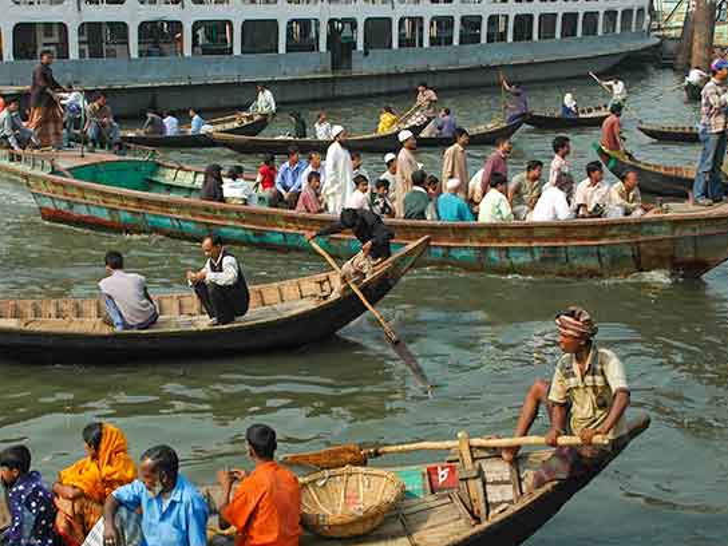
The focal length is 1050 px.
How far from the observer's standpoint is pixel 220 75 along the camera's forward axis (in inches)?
1295

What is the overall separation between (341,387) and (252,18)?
26272mm

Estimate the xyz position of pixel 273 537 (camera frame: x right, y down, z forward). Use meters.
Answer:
(-0.52, 1.53, 6.04)

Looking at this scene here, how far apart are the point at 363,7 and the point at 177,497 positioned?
110ft

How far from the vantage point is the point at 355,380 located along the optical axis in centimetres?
1041

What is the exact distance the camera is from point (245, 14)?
34.2 m

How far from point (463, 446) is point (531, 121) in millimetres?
22105

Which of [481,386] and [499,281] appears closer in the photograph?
[481,386]

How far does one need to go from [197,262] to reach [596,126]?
16771 mm

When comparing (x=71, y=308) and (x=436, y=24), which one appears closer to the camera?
(x=71, y=308)

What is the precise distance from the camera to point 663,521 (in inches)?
303

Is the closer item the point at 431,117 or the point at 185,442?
the point at 185,442

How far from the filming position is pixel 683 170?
1952 cm

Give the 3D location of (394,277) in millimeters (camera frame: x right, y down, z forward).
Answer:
(307, 49, 10928)

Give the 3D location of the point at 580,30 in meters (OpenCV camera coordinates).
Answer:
(9.53, -10.76, 47.70)

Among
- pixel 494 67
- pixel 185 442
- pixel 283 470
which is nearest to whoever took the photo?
pixel 283 470

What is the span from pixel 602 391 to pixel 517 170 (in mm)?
17345

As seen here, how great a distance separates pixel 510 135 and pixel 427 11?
15.5 metres

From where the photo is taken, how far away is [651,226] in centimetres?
1304

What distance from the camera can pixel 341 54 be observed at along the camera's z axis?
1476 inches

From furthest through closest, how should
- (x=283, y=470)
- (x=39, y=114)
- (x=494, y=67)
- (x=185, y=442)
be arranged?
(x=494, y=67) > (x=39, y=114) > (x=185, y=442) > (x=283, y=470)

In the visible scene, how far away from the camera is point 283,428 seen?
919 cm

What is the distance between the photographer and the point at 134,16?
103 feet
